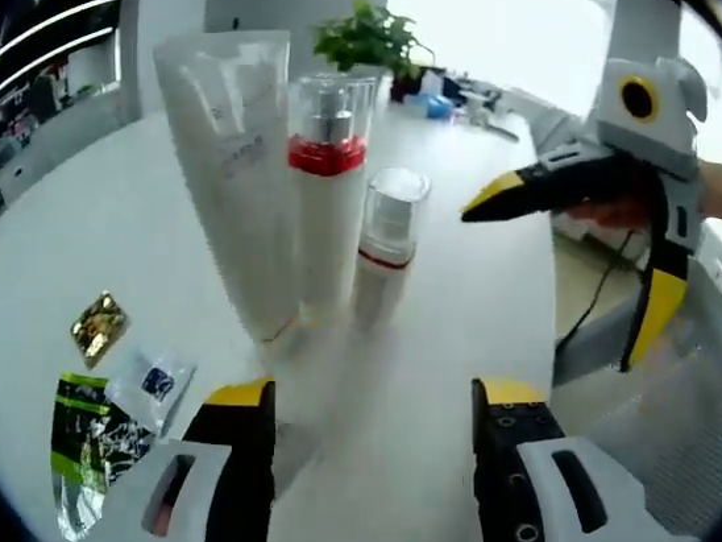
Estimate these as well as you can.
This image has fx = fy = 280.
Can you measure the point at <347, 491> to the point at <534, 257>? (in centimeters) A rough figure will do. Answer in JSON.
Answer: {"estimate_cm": 32}
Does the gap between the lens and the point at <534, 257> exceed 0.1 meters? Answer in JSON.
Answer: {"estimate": true}
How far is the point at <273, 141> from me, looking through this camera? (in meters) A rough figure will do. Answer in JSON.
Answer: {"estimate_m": 0.10}
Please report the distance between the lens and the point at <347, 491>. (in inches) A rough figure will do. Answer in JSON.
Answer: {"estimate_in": 5}
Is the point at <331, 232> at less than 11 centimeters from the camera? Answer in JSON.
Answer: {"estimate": false}
